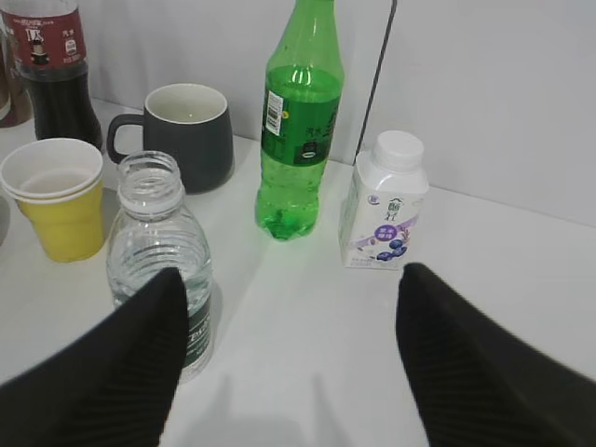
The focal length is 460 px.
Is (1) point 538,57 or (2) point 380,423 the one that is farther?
(1) point 538,57

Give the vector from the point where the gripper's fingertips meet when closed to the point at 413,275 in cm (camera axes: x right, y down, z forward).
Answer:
(2.8, -0.9, -1.2)

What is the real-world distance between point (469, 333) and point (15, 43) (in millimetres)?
446

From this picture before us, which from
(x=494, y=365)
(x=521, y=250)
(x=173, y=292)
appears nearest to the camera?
(x=494, y=365)

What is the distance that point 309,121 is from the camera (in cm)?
33.9

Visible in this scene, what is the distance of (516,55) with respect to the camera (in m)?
0.399

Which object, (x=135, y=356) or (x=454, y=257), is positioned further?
(x=454, y=257)

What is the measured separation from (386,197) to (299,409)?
159 millimetres

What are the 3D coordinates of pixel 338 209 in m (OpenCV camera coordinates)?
(0.038, 0.002, 0.457)

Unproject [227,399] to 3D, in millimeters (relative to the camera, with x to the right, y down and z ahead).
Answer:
(-47, 126, 300)

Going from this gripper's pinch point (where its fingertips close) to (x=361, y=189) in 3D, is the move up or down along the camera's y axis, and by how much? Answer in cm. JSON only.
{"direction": "up", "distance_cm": 3.9}

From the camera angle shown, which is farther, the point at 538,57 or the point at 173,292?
the point at 538,57

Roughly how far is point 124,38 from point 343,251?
0.342 metres

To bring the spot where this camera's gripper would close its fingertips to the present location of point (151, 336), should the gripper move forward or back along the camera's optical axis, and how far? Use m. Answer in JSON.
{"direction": "back", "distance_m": 0.027}

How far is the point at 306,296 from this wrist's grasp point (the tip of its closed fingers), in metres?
0.250

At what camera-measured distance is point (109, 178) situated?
0.459 meters

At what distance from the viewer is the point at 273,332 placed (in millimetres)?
339

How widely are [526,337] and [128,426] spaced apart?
0.350 meters

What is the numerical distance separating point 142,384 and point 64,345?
27.3 cm

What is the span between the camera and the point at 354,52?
17.31 inches

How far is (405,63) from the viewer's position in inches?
17.00

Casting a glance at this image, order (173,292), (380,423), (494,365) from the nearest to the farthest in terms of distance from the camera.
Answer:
1. (494,365)
2. (173,292)
3. (380,423)

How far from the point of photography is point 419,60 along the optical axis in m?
0.426

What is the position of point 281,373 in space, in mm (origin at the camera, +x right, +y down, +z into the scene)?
(-13, 115, 316)

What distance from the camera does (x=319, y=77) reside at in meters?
0.328

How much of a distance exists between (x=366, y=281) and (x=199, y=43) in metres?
0.303

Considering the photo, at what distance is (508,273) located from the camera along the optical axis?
0.412 meters
